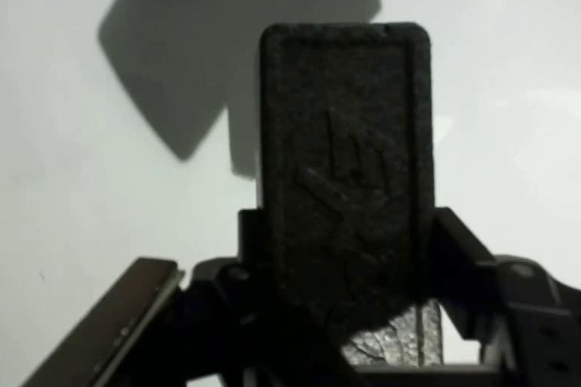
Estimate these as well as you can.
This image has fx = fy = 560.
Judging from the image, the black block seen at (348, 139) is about 9.2 centimetres long.
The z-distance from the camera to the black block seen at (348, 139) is 16.0 centimetres.
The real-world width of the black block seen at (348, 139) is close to 4.9 centimetres.
